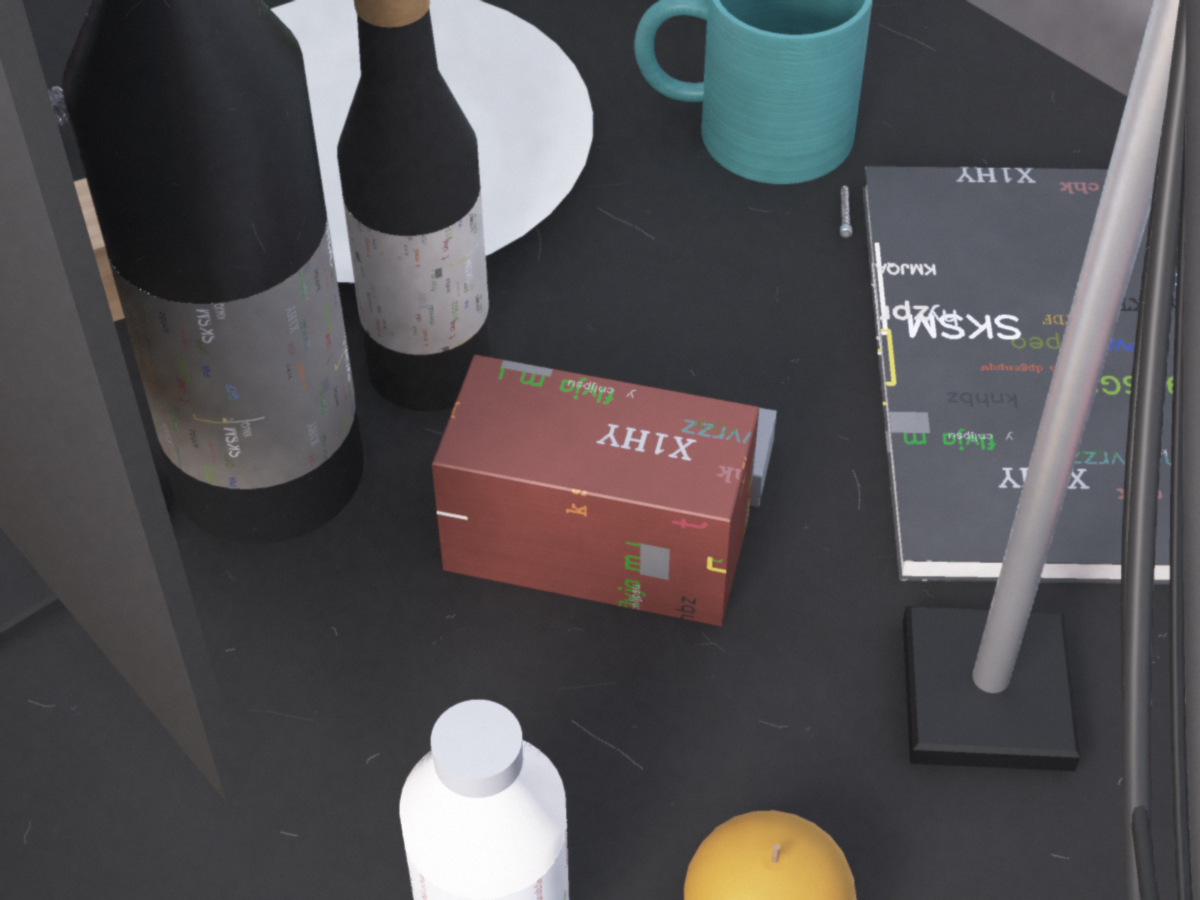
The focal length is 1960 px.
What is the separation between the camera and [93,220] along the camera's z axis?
3.052 ft

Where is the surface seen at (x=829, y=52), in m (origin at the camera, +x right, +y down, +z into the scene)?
(0.112, -0.194, 0.955)

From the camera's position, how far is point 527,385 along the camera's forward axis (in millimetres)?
829

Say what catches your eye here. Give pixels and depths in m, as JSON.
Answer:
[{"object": "box", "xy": [595, 488], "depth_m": 0.794}, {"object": "bottle", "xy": [484, 812], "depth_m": 0.649}]

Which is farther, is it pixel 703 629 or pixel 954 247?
pixel 954 247

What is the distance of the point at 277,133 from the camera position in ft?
2.324

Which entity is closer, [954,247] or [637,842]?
[637,842]

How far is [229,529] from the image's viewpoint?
86.5cm

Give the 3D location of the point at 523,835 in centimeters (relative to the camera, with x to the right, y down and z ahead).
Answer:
(-2.6, 13.0, 65.7)

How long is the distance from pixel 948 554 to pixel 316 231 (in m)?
0.304

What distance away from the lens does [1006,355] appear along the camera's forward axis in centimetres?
92.1

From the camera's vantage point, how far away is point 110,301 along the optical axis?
94.6cm

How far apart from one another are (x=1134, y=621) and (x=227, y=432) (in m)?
0.401

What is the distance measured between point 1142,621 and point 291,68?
36.0 cm

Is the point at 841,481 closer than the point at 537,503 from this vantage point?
No

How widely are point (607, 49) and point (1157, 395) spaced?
1.937ft

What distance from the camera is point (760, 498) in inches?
34.80

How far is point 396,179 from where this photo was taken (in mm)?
809
